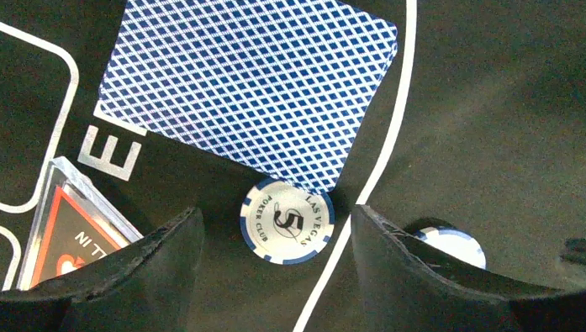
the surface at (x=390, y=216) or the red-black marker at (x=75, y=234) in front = The red-black marker at (x=75, y=234).
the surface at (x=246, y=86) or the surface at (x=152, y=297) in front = The surface at (x=152, y=297).
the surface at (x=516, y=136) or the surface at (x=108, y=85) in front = The surface at (x=108, y=85).
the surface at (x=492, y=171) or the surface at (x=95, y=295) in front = The surface at (x=95, y=295).
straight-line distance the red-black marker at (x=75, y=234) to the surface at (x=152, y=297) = 0.07 meters.
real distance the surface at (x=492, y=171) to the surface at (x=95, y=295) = 0.16 meters.
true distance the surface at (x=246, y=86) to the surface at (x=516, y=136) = 0.12 meters.
